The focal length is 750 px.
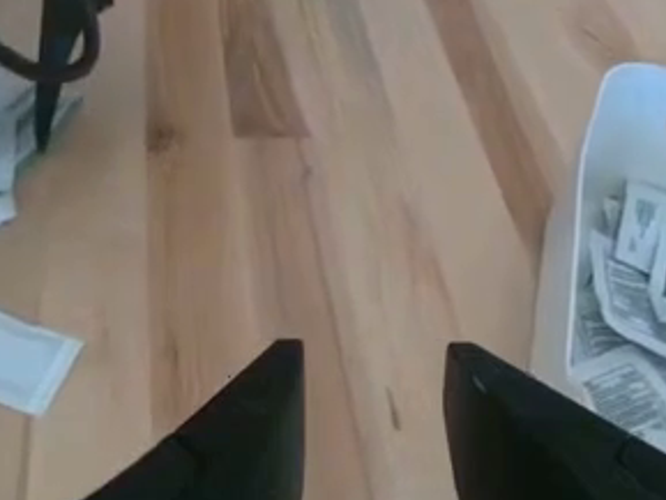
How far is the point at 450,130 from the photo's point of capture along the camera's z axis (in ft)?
1.314

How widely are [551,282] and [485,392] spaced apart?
0.772 ft

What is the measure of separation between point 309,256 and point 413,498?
0.114m

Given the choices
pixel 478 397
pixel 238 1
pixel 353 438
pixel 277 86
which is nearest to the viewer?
pixel 478 397

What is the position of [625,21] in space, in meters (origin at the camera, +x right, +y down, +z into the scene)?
(0.191, -0.149, 0.488)

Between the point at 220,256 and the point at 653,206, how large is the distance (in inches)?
8.14

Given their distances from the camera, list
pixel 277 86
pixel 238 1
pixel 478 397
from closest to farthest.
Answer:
pixel 478 397 → pixel 277 86 → pixel 238 1

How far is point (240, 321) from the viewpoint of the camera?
1.016ft

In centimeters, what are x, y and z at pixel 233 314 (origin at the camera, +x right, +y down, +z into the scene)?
(-4.1, 2.7, 31.2)

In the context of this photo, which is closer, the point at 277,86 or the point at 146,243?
the point at 146,243

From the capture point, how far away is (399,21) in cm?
45.3

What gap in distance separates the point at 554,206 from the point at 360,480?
0.163 meters

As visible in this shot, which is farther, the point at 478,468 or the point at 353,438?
the point at 353,438

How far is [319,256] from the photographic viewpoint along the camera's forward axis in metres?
0.337

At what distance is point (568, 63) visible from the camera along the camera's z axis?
1.487ft

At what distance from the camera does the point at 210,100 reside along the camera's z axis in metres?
0.387

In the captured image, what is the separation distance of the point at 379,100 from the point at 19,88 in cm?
18.7

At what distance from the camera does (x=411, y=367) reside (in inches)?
12.17

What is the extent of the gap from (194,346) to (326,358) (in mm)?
53

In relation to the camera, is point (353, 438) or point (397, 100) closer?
point (353, 438)

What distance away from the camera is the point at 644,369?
31.7 cm

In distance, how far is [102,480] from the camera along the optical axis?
262mm

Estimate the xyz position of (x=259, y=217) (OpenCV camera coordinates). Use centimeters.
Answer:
(-3.4, -1.5, 34.5)
